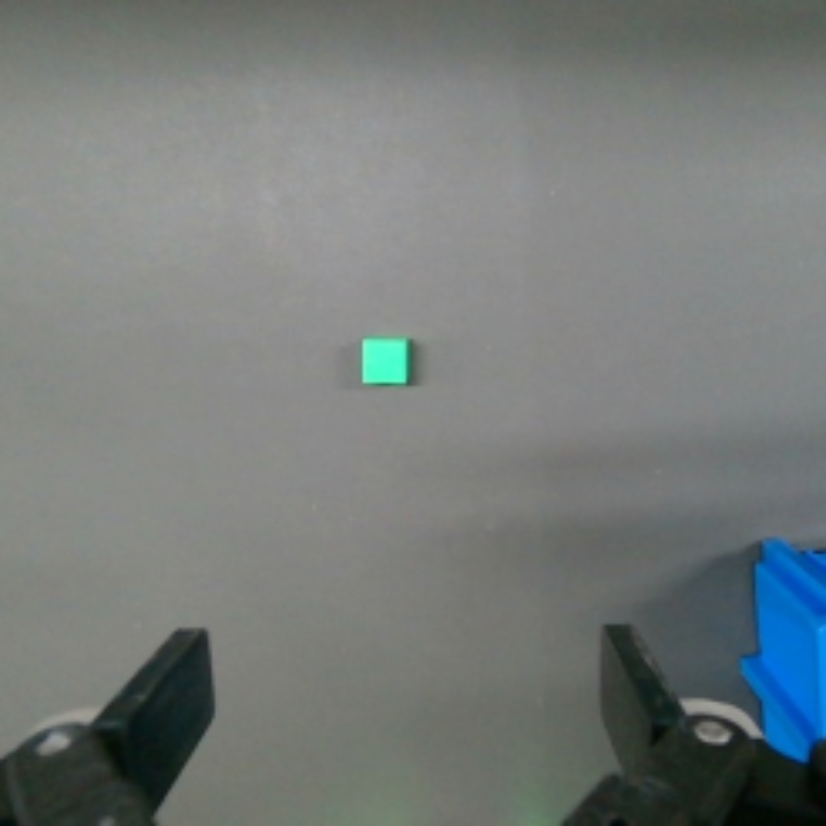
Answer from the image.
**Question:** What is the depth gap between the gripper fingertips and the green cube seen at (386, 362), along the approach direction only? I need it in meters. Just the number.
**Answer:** 0.393

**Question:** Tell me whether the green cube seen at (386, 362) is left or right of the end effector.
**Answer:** left

